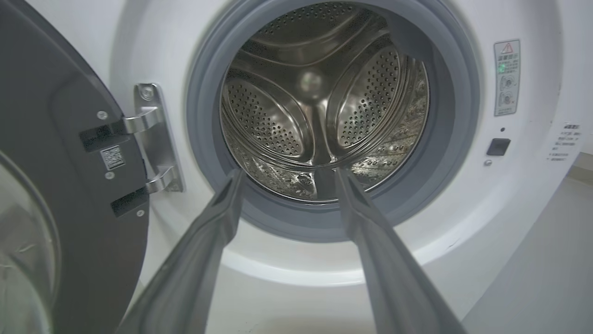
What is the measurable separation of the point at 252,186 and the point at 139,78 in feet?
0.719

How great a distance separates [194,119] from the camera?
26.7cm

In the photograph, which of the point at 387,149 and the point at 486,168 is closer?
the point at 486,168

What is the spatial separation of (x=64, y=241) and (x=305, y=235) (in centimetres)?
27.8

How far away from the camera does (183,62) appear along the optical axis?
0.786 ft

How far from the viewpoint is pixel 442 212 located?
33.0cm

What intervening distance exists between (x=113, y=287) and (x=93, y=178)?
13.1 cm

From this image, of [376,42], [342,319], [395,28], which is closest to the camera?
[395,28]

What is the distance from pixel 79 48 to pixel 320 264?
419mm

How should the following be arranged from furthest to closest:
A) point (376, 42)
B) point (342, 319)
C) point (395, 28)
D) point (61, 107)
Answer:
point (376, 42)
point (342, 319)
point (395, 28)
point (61, 107)

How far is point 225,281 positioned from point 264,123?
17.34 inches

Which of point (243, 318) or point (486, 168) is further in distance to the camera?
point (243, 318)

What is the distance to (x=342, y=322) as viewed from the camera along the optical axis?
44.4 cm

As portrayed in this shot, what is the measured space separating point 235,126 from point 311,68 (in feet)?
0.903

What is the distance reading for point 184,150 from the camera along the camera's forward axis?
291 millimetres

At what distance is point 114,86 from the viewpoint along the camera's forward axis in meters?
0.235

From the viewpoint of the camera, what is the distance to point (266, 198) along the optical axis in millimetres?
391

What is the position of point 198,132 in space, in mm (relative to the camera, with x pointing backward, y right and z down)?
(-277, -116, -34)

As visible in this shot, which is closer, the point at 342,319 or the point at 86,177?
the point at 86,177

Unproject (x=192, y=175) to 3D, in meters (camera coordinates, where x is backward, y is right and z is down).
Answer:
(-0.309, -0.138, 0.019)

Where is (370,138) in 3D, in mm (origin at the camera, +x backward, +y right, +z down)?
(-694, 232, -68)

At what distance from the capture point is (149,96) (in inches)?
9.93

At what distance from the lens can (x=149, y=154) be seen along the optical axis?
28.8 cm
